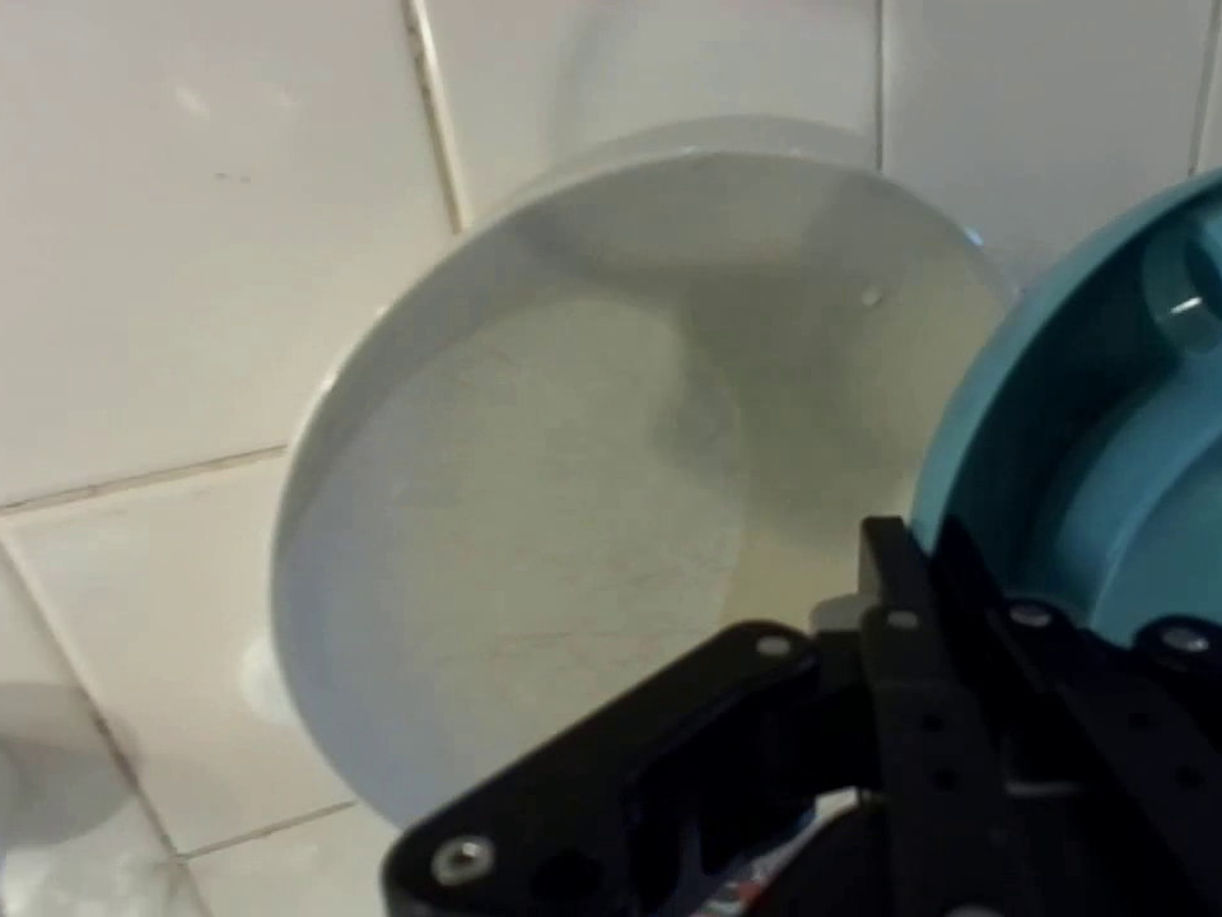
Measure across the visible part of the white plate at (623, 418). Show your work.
True size ≈ 18.8 cm
Edge pixels: (275, 615), (972, 242)
Apparent size = sqrt((972 - 275)^2 + (615 - 242)^2) = 791 px
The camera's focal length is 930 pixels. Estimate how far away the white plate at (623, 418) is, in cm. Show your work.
Distance from the camera = focal length * true size / apparent size = 930 * 18.8 / 791 = 22.1 cm
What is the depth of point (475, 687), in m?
0.261
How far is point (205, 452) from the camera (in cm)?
21.6
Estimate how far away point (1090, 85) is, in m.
0.266
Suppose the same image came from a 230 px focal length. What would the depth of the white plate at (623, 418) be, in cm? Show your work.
Distance from the camera = focal length * true size / apparent size = 230 * 18.8 / 791 = 5.5 cm
